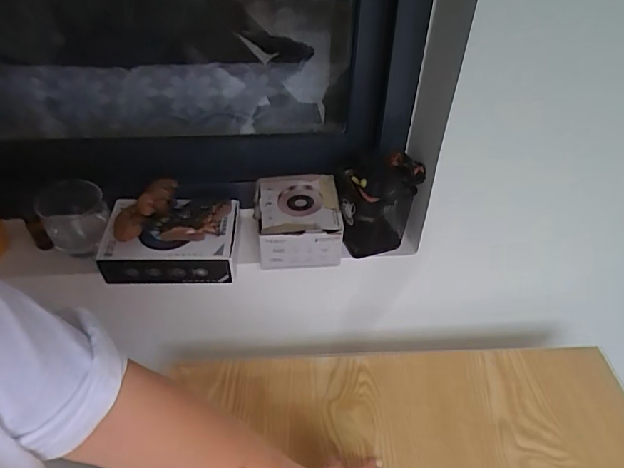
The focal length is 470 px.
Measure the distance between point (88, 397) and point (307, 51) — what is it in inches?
43.82

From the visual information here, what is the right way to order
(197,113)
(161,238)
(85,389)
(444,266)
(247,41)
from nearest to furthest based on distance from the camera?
(85,389) → (161,238) → (444,266) → (197,113) → (247,41)

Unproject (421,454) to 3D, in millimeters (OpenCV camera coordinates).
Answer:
(133, 264, 563)

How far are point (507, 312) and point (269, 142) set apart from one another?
45.9 cm

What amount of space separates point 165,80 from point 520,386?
0.820 m

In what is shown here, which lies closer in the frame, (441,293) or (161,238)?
(161,238)

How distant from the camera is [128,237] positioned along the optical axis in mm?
518

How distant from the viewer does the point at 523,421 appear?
58.4 centimetres

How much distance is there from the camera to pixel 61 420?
276 mm

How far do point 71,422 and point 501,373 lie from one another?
1.754 feet

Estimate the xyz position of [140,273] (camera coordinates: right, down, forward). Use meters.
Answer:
(-0.197, 0.045, 0.545)

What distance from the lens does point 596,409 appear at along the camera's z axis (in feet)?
1.930

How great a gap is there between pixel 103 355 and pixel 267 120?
2.215ft

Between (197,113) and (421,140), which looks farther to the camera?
(197,113)

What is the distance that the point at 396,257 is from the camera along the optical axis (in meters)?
0.617

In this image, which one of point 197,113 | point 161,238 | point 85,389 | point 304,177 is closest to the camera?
point 85,389

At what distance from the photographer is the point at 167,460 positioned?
324mm

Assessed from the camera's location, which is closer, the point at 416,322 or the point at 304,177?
the point at 304,177

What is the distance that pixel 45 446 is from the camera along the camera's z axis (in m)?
0.282

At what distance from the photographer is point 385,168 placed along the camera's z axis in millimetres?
552

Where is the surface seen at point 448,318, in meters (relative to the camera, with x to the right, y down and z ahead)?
(0.208, 0.128, 0.712)

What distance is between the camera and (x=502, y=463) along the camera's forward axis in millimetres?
551

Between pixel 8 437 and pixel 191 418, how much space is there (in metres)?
0.109
